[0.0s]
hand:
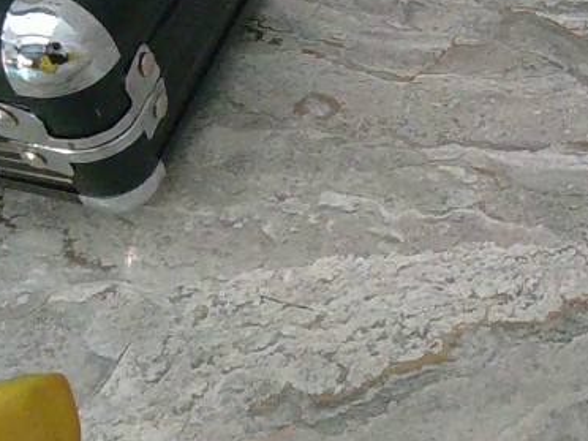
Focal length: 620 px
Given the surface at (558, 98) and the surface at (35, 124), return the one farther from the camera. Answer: The surface at (558, 98).
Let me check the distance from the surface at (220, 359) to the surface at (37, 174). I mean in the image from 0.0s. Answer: Roughly 6.2 cm.
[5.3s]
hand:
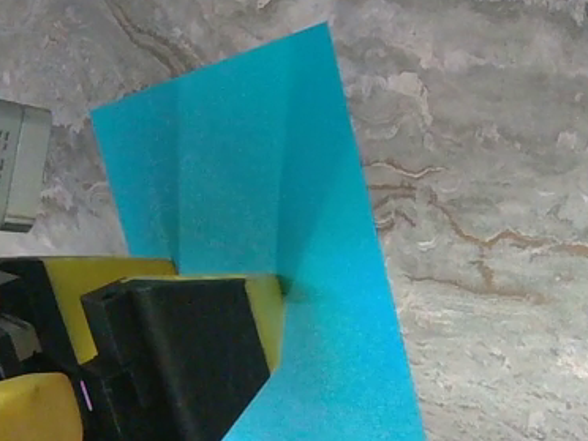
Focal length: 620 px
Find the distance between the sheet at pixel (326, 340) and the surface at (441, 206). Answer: Roughly 8.7 cm.
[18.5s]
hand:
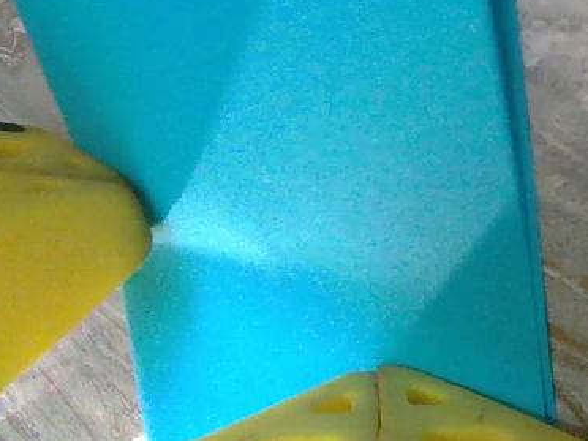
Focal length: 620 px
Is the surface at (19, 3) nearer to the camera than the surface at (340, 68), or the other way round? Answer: The surface at (340, 68).
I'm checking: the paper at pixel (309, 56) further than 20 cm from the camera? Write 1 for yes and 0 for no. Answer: 0
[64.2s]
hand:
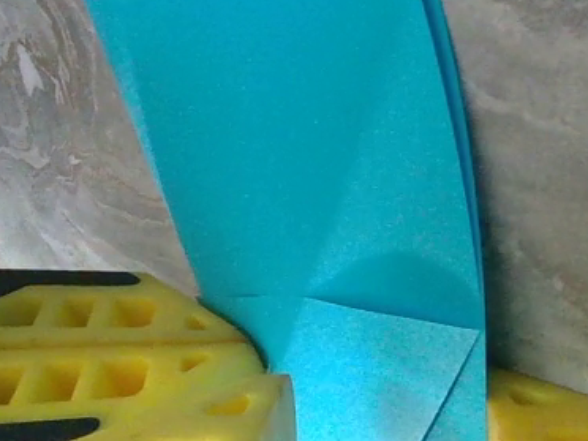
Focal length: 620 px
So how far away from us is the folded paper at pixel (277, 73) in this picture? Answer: Roughly 10.4 cm.
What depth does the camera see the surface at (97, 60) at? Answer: Roughly 16.9 cm.
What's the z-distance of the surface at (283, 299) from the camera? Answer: Roughly 12.9 cm.
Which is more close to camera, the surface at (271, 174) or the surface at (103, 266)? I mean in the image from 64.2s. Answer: The surface at (271, 174).
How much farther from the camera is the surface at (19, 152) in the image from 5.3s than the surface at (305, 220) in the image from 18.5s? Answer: 12.4 cm.
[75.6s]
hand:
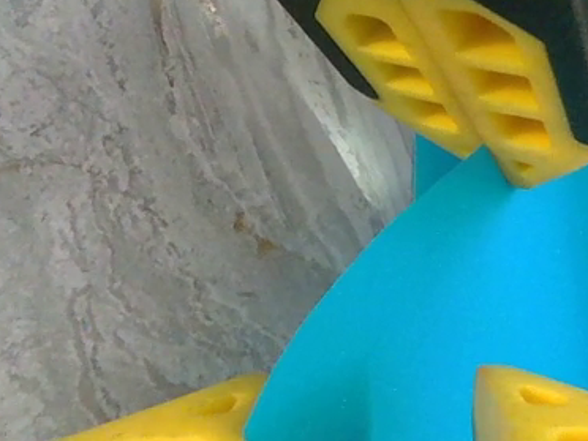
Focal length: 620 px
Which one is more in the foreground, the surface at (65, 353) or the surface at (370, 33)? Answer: The surface at (370, 33).
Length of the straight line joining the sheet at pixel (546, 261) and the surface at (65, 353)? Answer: Roughly 9.8 cm.
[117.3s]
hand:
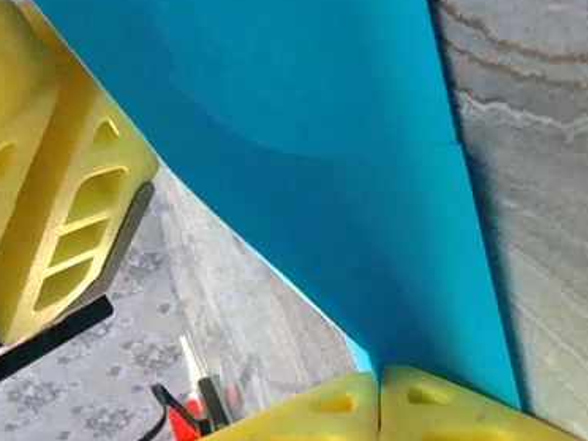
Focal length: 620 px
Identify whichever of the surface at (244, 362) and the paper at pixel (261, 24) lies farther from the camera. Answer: The surface at (244, 362).
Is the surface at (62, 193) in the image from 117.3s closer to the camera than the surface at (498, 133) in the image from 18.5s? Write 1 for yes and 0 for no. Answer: 0
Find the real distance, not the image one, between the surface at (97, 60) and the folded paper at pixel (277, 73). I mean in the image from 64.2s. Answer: Roughly 8.4 cm.
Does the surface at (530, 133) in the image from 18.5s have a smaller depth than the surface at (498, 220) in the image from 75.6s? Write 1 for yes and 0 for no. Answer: 1
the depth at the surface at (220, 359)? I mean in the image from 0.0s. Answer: Roughly 15.7 cm.
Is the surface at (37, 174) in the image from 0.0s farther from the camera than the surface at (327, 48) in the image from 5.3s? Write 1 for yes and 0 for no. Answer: 0
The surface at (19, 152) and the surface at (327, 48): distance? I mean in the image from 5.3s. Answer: Roughly 10.8 cm.
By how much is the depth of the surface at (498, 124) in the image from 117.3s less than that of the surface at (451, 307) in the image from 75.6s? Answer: 4.2 cm.
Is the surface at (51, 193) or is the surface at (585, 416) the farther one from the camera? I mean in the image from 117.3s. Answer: The surface at (51, 193).
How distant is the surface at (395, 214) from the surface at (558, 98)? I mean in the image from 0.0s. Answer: Roughly 7.1 cm.
